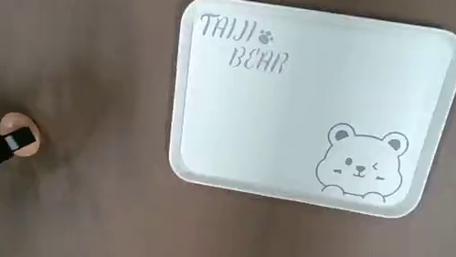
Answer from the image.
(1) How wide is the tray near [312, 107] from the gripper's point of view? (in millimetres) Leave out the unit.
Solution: 314
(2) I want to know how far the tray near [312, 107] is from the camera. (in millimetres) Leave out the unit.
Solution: 413
